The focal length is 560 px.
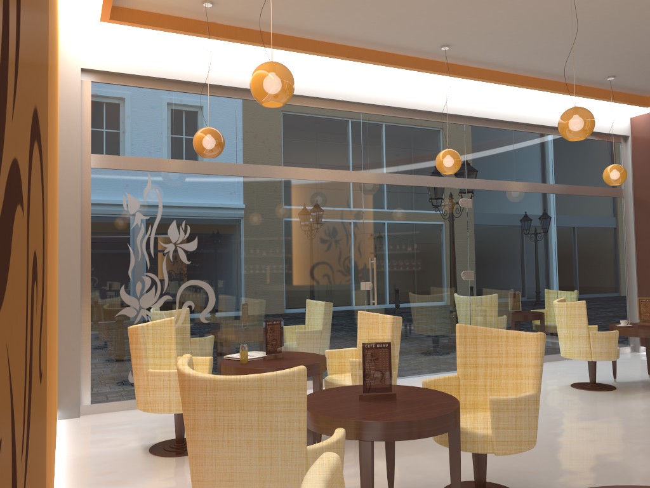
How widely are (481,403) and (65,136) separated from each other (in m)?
4.61

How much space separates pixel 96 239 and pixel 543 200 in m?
6.22

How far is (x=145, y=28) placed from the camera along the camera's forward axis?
5.70 m

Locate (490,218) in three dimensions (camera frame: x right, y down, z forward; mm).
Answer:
(2349, -355, 7965)

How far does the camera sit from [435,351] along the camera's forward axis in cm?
745

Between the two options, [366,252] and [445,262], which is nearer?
[366,252]

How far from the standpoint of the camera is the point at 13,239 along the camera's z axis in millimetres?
608

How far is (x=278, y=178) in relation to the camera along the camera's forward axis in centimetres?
665

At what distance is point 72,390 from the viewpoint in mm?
5527

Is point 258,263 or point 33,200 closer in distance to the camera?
point 33,200

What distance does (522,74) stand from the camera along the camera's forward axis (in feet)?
24.9

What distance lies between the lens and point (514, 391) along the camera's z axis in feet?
11.9

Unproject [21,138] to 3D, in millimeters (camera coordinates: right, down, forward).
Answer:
(-388, -135, 719)

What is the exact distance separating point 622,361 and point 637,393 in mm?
2304

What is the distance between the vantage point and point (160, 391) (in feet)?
13.8

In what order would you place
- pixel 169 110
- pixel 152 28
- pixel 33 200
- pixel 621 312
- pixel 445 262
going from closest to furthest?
pixel 33 200 < pixel 152 28 < pixel 169 110 < pixel 445 262 < pixel 621 312

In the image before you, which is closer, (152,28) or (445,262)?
(152,28)

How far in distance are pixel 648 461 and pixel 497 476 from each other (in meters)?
1.16

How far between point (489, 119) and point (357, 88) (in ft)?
7.09

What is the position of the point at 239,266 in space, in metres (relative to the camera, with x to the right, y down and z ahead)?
(-0.97, 0.26, 6.39)

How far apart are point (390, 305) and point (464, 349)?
3.38m

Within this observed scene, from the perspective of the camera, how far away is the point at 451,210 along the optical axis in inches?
303

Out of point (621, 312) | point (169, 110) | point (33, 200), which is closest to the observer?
point (33, 200)
